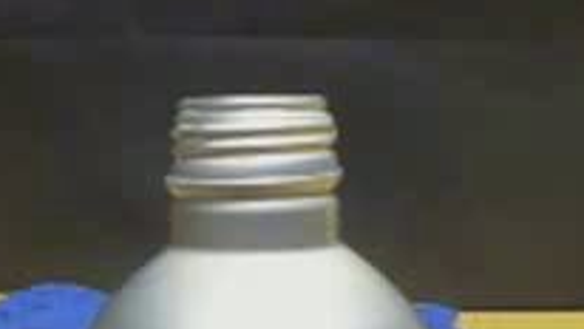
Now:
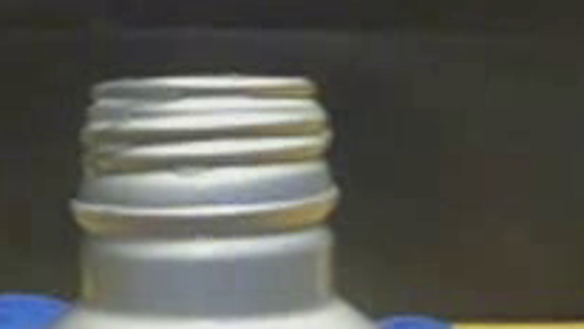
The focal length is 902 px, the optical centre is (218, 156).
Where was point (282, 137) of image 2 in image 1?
[309, 134]
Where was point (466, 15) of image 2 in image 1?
[471, 24]
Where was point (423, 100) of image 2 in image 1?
[432, 103]
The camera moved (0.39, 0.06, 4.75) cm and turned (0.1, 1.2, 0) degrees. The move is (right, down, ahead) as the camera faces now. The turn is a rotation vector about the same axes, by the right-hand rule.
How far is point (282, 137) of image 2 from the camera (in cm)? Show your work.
In image 1: (309, 134)
Lens distortion: small
With the camera's turn undone = (309, 134) rotated by (-0.1, -1.2, 0) degrees = (290, 136)
Parallax in x = 290 - 282 = 8 px, too small to triangulate
Depth by eye: about 9.8 cm
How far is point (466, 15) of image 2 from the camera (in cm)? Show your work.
In image 1: (471, 24)
Lens distortion: too large to triangulate
Depth by eye: about 53.8 cm
